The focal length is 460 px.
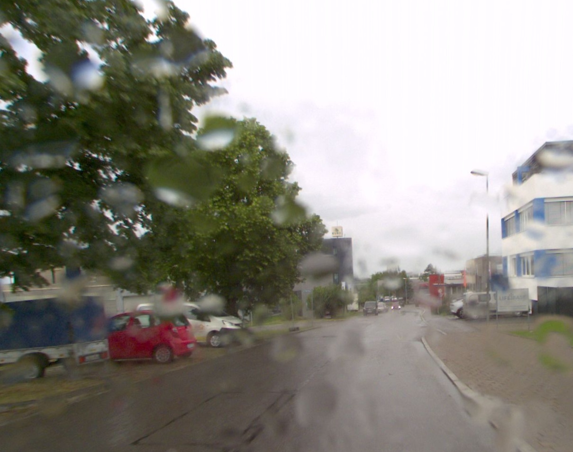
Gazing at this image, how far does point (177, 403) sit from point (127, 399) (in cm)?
104

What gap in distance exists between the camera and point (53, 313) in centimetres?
1111

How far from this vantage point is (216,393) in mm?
8186

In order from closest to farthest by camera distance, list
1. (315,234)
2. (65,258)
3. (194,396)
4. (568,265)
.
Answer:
(194,396), (65,258), (315,234), (568,265)

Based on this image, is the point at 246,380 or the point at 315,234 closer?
the point at 246,380

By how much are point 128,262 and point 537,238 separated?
80.3ft

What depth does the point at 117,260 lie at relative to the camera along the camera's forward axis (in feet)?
38.6

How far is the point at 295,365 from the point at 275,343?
23.4ft

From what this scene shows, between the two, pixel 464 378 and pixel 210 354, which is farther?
pixel 210 354

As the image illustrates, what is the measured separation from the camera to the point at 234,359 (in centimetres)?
1323

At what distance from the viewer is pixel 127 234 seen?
11892 mm

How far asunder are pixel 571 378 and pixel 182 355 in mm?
11189

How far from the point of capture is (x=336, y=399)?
693 centimetres

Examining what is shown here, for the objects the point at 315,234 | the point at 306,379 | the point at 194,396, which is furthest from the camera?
the point at 315,234

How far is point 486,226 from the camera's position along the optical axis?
66.0 ft

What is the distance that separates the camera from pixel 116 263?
11657 mm

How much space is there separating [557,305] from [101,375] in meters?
22.4

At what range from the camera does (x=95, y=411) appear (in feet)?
23.3

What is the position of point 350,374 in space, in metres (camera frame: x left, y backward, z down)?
(-1.40, -9.55, 3.17)

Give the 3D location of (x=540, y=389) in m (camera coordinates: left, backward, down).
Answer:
(-4.03, -6.48, 2.54)

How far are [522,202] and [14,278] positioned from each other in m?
30.1

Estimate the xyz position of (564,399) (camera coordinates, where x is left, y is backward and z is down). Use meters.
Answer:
(-3.93, -5.70, 2.39)

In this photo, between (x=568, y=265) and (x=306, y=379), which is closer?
(x=306, y=379)
